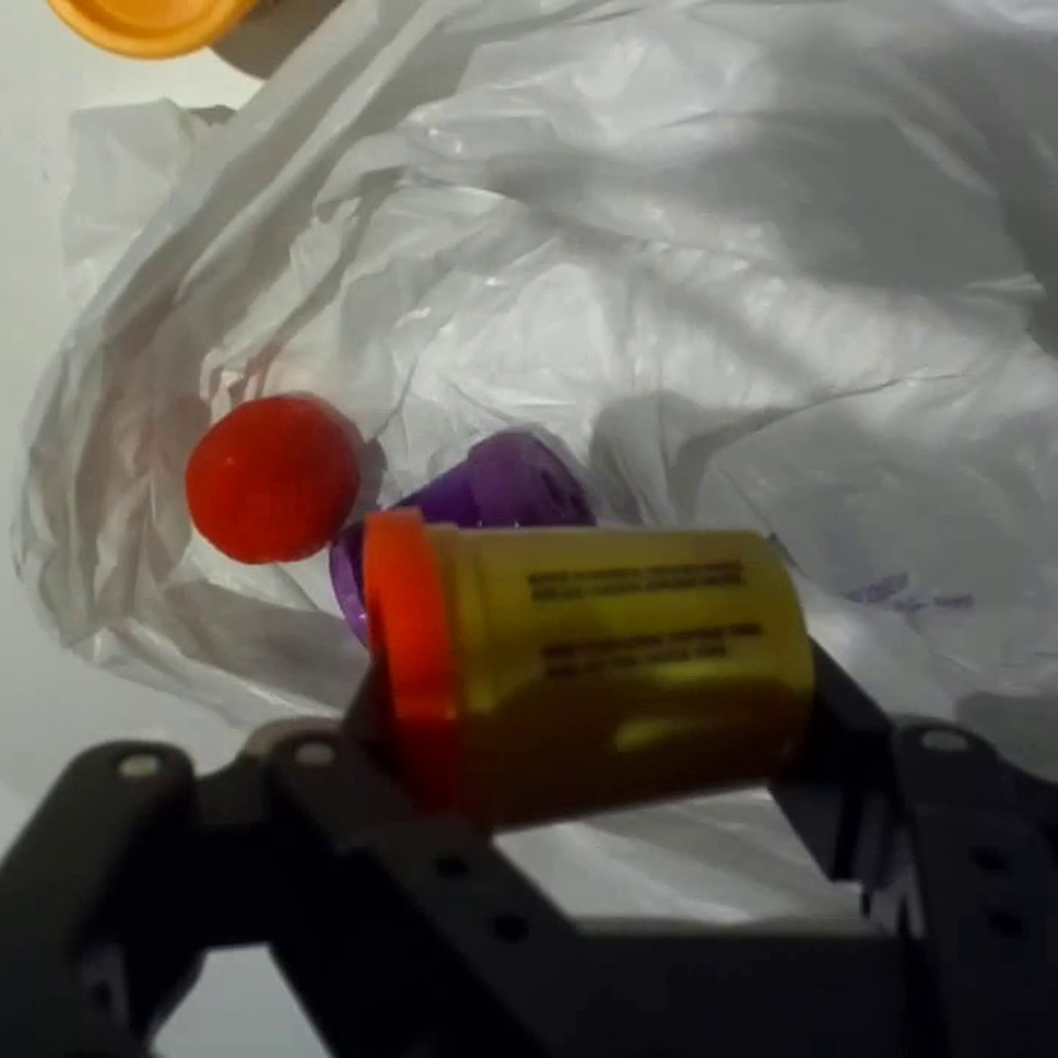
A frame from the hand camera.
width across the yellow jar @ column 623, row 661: 39 millimetres.
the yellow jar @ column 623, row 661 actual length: 58 millimetres.
